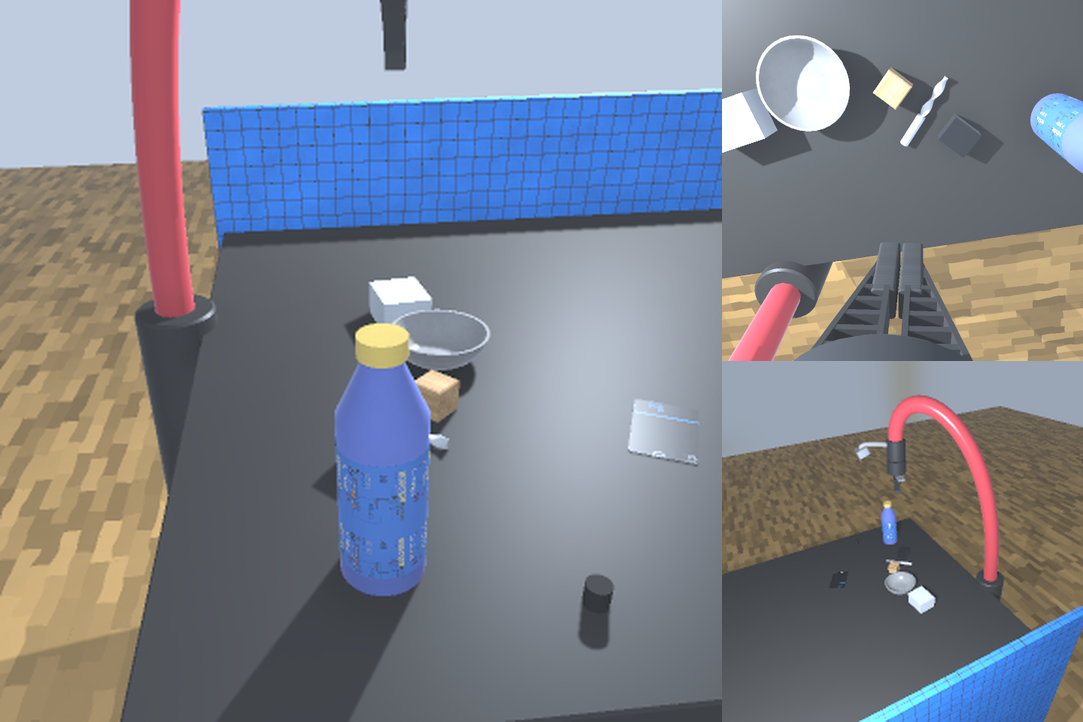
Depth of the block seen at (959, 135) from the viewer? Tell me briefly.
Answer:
Looks like 0.407 metres.
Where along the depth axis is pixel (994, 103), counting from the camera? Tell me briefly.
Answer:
It's roughly 0.413 metres from the lens.
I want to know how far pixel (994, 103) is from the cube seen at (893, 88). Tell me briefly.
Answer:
~0.124 metres
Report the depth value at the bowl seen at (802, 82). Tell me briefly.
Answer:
Around 0.413 metres.
